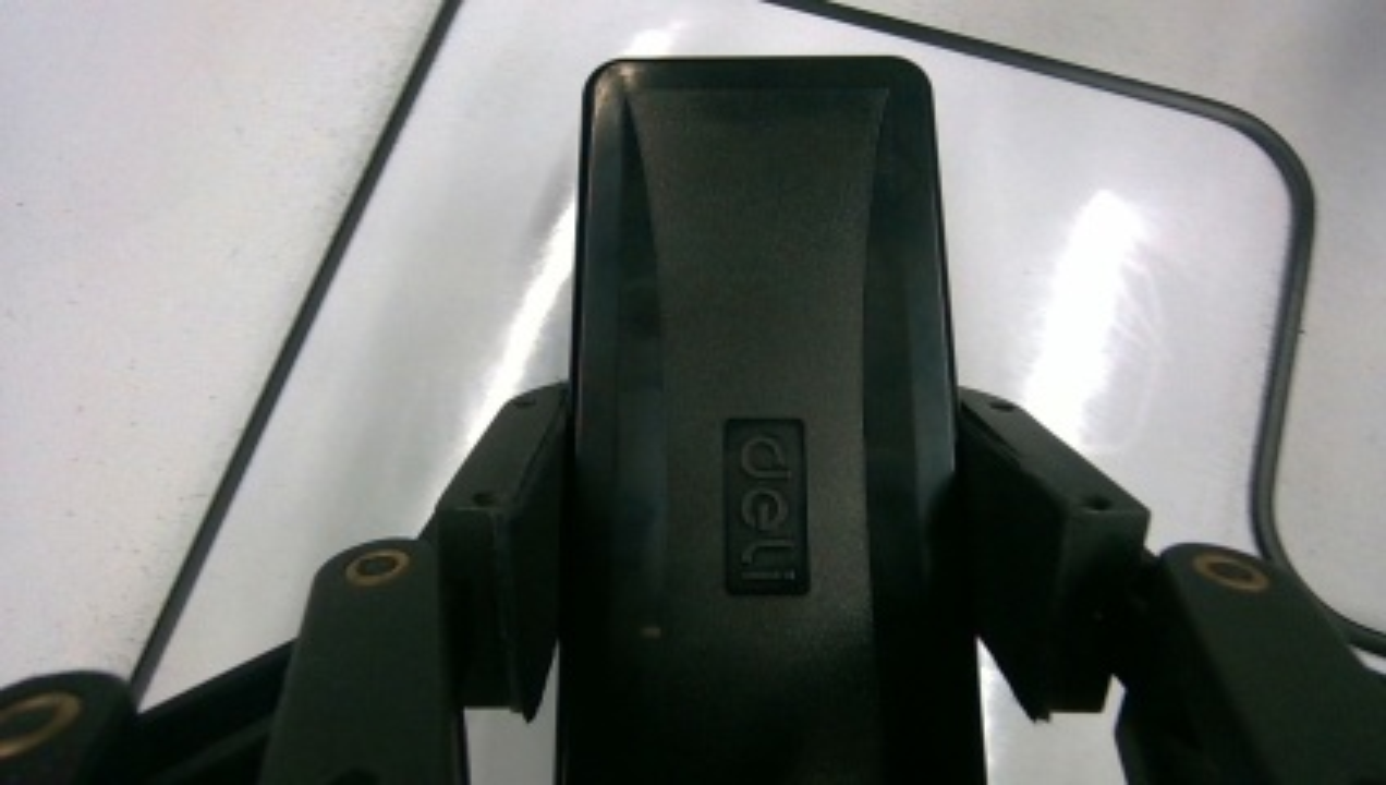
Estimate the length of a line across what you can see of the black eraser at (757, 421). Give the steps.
Real size ≈ 4.3 cm
Endpoints: (573, 421), (952, 421)
Size in pixels = 952 - 573 = 379 px
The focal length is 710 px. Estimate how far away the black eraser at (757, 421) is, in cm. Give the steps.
Depth = focal length · real size / size in pixels = 710 · 4.3 / 379 = 8.1 cm
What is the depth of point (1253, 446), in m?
0.116
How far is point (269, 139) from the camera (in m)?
0.138
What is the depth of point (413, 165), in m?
0.132
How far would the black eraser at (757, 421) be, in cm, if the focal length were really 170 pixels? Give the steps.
Depth = focal length · real size / size in pixels = 170 · 4.3 / 379 = 1.9 cm
